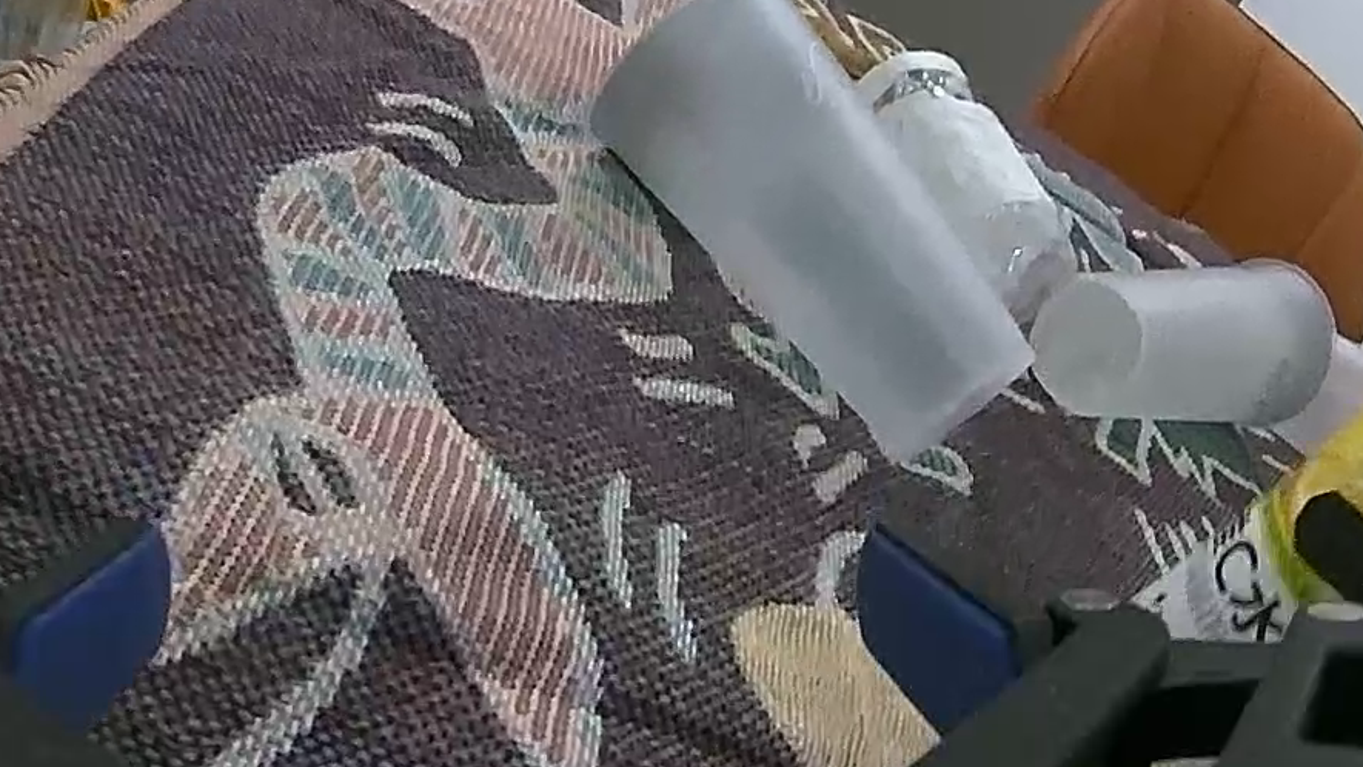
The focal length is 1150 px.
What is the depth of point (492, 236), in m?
0.331
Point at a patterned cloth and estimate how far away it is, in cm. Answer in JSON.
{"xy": [311, 285], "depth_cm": 27.7}
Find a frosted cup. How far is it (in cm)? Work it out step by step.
Pixel: (730, 113)
Edges: (661, 25), (978, 408)
Size in the image = sqrt((978 - 661)^2 + (408 - 25)^2) = 497 px
Actual size ≈ 15.0 cm
Depth = focal length * actual size / size in the image = 1150 * 15.0 / 497 = 34.7 cm
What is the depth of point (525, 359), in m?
0.295
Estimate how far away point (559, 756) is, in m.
0.206
